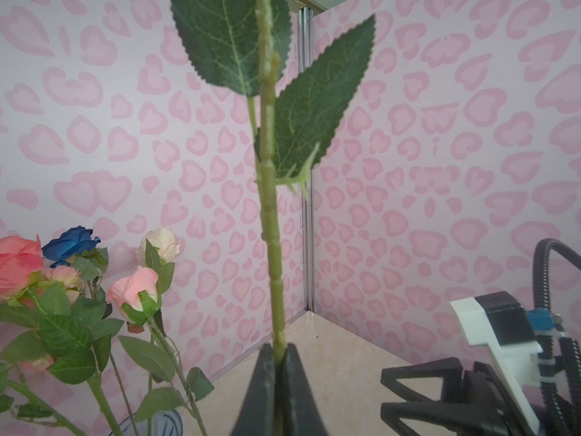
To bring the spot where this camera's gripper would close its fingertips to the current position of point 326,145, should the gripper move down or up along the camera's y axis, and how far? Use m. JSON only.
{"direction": "up", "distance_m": 0.072}

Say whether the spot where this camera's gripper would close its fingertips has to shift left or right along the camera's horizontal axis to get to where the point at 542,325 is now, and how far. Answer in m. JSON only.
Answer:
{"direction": "right", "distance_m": 0.212}

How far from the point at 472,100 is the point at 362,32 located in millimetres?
641

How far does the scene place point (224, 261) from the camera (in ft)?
2.202

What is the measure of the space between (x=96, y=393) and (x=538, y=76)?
0.863 m

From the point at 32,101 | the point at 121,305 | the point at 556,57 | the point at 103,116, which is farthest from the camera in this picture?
the point at 556,57

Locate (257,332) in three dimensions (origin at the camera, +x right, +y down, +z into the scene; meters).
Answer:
(-0.112, 0.350, 0.795)

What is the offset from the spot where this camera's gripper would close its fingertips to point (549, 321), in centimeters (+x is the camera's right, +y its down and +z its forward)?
(21.7, 2.8, 11.8)

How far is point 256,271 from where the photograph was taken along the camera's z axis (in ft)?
2.503

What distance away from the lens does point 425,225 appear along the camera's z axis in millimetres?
670

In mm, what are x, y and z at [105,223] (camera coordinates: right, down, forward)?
(-367, 11, 461)

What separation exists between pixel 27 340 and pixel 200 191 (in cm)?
39.7

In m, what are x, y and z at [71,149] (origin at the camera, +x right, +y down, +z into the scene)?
(-0.392, -0.114, 0.413)

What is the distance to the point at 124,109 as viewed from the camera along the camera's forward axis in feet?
1.530

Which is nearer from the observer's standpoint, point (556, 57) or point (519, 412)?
point (519, 412)

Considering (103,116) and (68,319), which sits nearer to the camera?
(68,319)

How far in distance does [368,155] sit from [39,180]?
74.4cm

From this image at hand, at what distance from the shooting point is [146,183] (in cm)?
50.8

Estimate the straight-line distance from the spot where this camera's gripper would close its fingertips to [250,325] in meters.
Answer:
0.737

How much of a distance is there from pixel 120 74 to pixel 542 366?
0.693m

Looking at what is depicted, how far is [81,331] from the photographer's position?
271mm

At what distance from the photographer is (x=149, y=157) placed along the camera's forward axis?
1.667 ft

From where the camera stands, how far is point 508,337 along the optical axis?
20.7 cm

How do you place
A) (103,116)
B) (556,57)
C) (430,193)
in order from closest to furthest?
(103,116) < (556,57) < (430,193)

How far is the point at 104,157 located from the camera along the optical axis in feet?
1.477

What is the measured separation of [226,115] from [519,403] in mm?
674

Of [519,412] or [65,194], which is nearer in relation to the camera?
[519,412]
